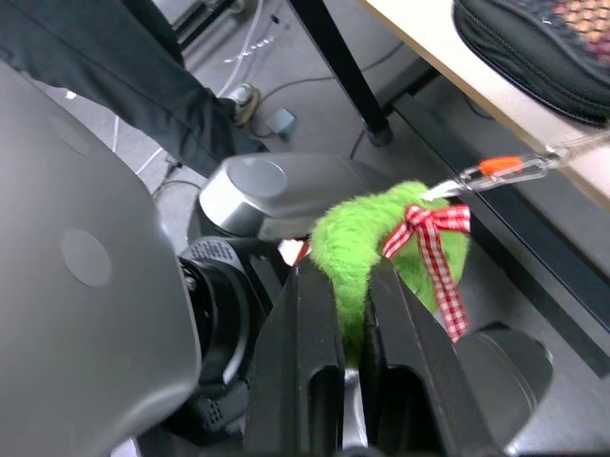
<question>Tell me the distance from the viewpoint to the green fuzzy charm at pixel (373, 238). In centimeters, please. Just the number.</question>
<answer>9.0</answer>
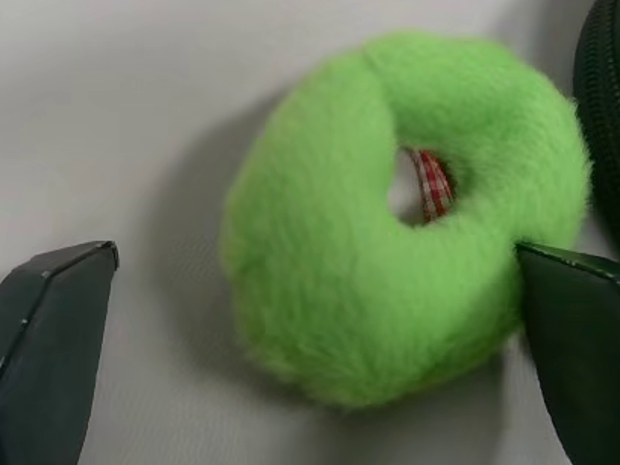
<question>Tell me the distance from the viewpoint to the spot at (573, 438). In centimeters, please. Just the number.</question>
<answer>8.4</answer>
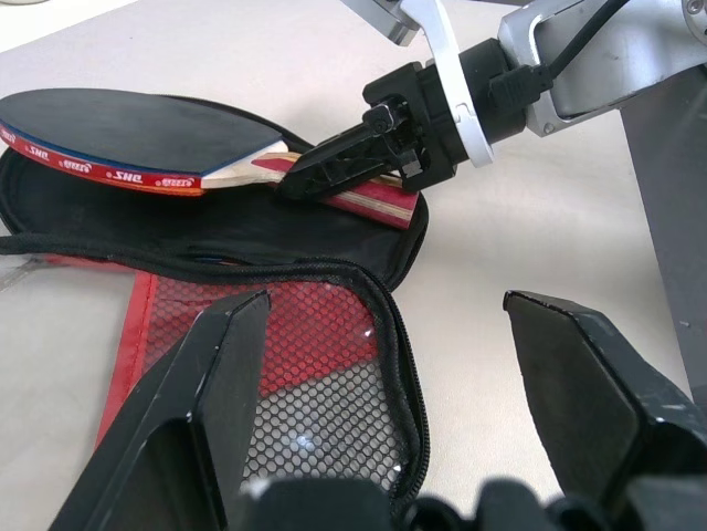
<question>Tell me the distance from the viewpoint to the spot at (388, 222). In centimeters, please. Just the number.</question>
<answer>25.0</answer>
